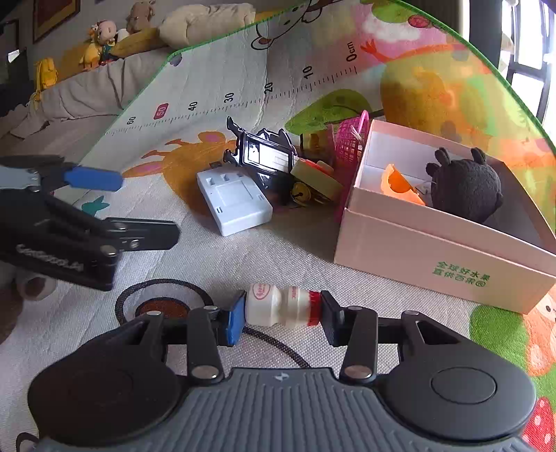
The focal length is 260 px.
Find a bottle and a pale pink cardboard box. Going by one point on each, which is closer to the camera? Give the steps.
Bottle: pixel (294, 306), depth ≈ 12.8 cm
Pale pink cardboard box: pixel (391, 237), depth ≈ 16.2 cm
Comparison: 12.8 < 16.2
Closer: bottle
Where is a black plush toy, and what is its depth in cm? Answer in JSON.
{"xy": [466, 188], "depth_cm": 20.3}
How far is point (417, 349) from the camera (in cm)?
6.3
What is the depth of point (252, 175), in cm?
25.2
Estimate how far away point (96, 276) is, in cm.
8.7
